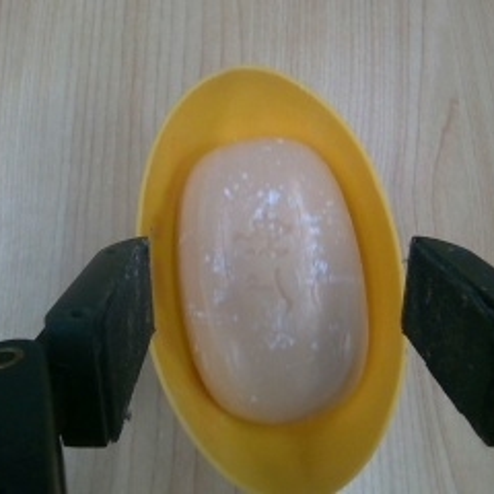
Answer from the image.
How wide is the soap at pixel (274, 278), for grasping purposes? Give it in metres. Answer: Roughly 0.053 m
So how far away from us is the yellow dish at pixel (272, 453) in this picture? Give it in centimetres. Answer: Roughly 12.5 cm
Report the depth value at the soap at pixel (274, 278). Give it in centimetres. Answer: Roughly 12.9 cm
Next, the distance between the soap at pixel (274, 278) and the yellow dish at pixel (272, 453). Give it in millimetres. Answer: Roughly 49 mm
